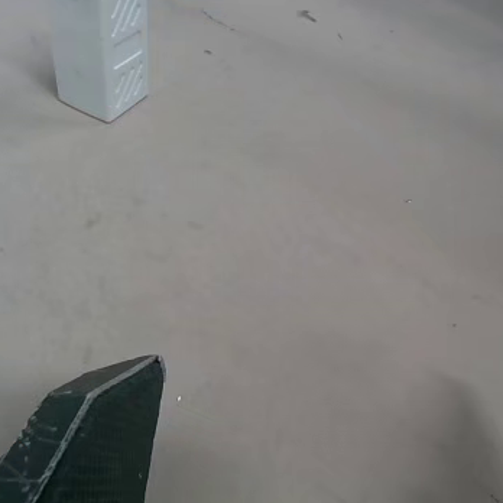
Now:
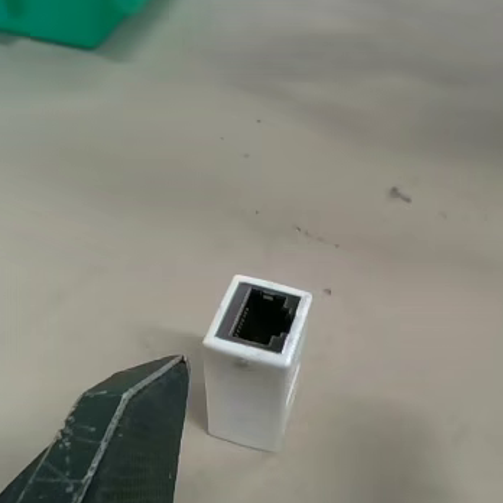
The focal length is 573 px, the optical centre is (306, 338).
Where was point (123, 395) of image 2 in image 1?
on the gripper
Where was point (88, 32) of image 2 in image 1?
out of view
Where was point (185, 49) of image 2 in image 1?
out of view
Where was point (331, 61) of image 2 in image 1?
out of view
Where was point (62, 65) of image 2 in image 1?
out of view
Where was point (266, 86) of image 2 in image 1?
out of view
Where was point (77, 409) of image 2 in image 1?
on the gripper
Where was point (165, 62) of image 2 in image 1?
out of view
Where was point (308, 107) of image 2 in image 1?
out of view
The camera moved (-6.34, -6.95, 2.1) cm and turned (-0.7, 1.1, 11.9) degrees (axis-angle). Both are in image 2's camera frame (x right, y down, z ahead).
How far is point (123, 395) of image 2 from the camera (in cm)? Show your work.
Match in image 1: it moves with the camera, so can't triangulate
Estimated depth ≈ 7.6 cm
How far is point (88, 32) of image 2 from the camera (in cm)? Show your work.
Match in image 1: out of view, so can't triangulate
Estimated depth ≈ 21.6 cm
